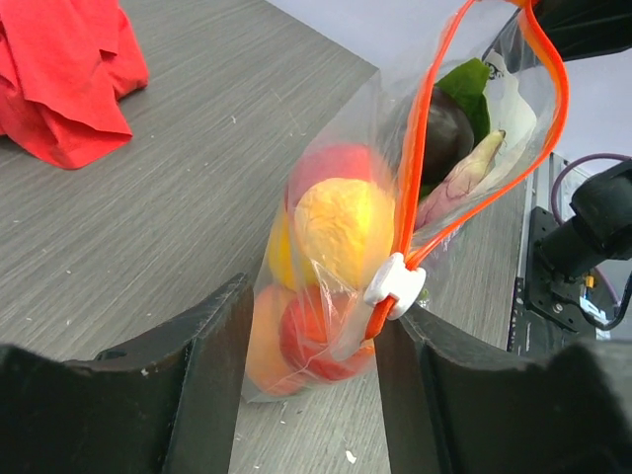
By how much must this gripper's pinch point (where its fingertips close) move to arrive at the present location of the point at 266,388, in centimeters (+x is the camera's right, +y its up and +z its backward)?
(-2.9, -7.5, -8.8)

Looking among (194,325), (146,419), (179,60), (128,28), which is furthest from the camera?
(179,60)

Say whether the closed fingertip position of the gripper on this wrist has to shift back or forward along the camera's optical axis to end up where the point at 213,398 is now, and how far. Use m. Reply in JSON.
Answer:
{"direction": "back", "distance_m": 0.058}

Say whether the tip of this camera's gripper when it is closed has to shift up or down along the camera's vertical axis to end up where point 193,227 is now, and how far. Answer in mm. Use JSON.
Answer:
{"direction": "up", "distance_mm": 27}

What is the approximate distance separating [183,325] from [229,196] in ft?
1.040

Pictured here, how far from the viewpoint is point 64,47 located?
1.074 ft

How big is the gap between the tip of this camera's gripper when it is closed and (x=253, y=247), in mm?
228

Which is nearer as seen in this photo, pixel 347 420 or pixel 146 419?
pixel 146 419

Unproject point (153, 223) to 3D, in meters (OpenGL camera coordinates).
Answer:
(-0.147, 0.013, -0.349)

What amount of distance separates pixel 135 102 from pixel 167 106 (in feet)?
0.110

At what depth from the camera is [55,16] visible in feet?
1.065

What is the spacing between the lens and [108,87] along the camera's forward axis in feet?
1.234

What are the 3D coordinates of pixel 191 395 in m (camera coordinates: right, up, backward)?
(-0.024, -0.030, -0.075)

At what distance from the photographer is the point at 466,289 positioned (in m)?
0.433

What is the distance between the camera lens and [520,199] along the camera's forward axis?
1.921ft

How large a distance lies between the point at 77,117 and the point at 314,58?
15.77 inches

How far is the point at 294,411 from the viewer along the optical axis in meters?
0.294

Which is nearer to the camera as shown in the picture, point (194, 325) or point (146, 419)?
point (146, 419)

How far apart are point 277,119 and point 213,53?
148 millimetres

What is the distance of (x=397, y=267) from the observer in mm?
99

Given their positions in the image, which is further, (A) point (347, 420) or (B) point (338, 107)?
(B) point (338, 107)

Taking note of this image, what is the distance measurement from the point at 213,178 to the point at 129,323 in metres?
0.174

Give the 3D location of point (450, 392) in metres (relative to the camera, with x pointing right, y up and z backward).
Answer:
(0.021, -0.024, -0.061)

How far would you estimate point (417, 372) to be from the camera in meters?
0.080

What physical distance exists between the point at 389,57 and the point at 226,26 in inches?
11.82

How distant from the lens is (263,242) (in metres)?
0.377

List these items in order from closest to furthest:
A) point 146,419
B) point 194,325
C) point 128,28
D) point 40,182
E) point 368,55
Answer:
1. point 146,419
2. point 194,325
3. point 40,182
4. point 128,28
5. point 368,55
